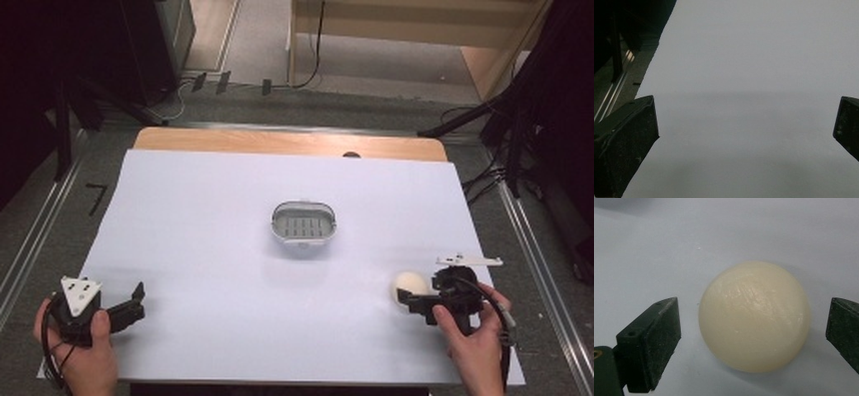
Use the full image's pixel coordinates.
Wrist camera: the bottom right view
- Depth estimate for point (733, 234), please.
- Its depth is about 16.1 cm.
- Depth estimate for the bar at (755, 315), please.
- Its depth is about 9.9 cm.
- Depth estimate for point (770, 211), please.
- Its depth is about 15.8 cm.
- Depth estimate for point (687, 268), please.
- Its depth is about 16.3 cm.
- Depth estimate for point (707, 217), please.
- Its depth is about 17.4 cm.
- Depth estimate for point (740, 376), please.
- Its depth is about 12.5 cm.
